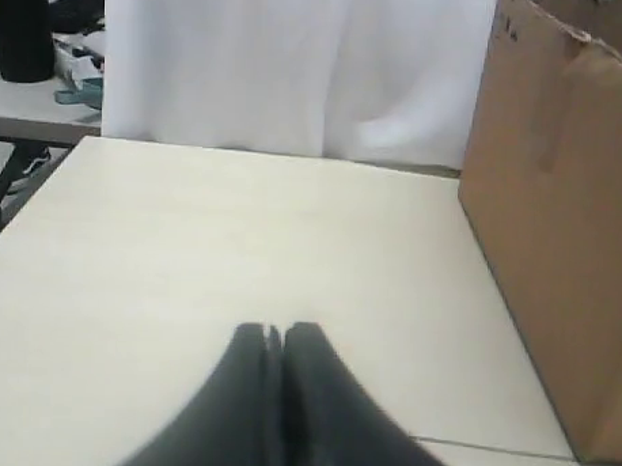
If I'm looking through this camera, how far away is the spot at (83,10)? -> 113.0 cm
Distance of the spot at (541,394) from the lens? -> 41.3 cm
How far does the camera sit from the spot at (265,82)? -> 66.3 cm
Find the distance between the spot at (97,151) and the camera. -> 68.0 cm
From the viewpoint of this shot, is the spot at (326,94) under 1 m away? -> Yes
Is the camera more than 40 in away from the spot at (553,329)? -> No
